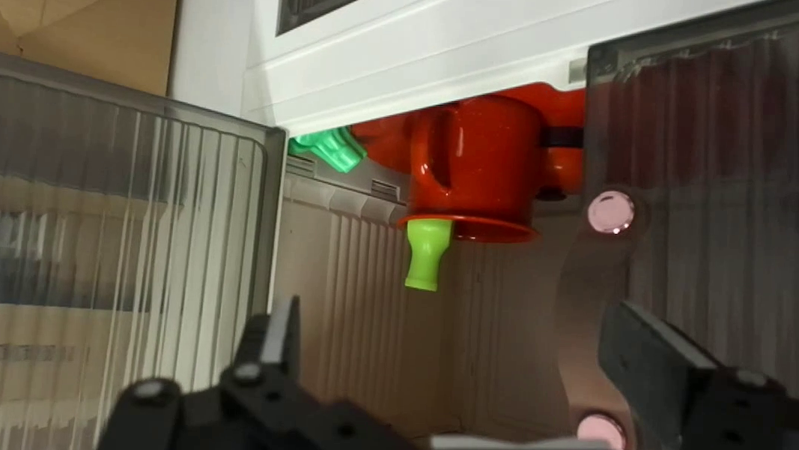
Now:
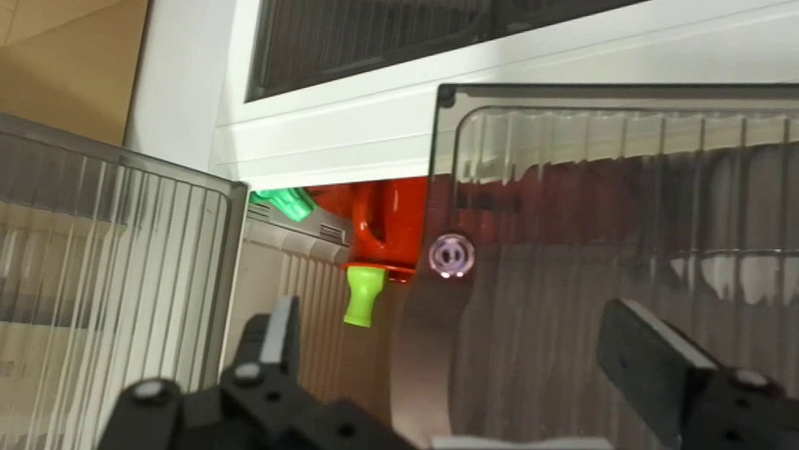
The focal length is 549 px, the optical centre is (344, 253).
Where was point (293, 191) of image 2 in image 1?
[337, 135]
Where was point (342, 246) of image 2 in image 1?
[397, 204]
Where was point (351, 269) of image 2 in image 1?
[411, 224]
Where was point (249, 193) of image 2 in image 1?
[288, 140]
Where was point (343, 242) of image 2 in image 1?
[398, 200]
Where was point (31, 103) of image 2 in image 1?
hidden
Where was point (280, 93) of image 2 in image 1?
[316, 17]
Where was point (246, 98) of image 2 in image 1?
[278, 30]
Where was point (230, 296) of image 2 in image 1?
[272, 262]
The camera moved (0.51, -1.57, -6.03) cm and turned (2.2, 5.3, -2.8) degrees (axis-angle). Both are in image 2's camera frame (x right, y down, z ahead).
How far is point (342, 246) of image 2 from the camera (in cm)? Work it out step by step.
Same point in image 1: (397, 204)
Lens distortion: small
Without the rotation = (397, 204) rotated by (-2.2, -5.3, 2.8) degrees = (348, 227)
Disparity in y = 227 − 246 = -19 px
Pixels from centre = 227 − 253 = -26 px
Depth = (focal length × move down − pixels from centre × move ahead) / disparity = (549 × (-1.57) − (-26) × (-6.03)) / (-19) = (-861.93 − 156.78) / (-19) = -1018.71 / (-19) = 53.6 cm
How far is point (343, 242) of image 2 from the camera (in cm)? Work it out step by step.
Same point in image 1: (398, 200)
Lens distortion: small
Without the rotation = (398, 200) rotated by (-2.2, -5.3, 2.8) degrees = (349, 223)
Disparity in y = 223 − 242 = -19 px
Pixels from centre = 223 − 253 = -30 px
Depth = (focal length × move down − pixels from centre × move ahead) / disparity = (549 × (-1.57) − (-30) × (-6.03)) / (-19) = (-861.93 − 180.9) / (-19) = -1042.83 / (-19) = 54.9 cm
